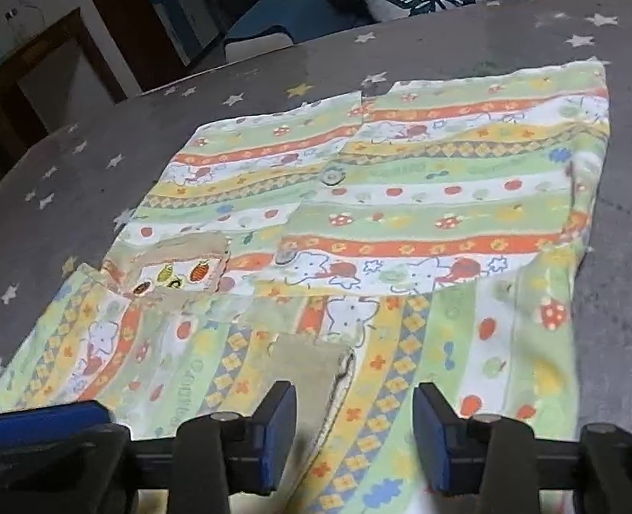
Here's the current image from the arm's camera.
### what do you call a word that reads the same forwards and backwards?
A palindrome

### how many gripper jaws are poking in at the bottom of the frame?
Two jaws

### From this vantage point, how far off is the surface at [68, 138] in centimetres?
68.7 cm.

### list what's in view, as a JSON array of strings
["patterned shirt", "dark cloth surface", "gripper jaws"]

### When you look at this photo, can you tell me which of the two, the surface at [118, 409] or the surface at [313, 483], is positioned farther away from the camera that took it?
The surface at [118, 409].

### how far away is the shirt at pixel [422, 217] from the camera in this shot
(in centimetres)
27.5 cm.

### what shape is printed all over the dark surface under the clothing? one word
Stars

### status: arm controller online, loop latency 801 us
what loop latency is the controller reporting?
The controller reports a loop latency of 801 us.

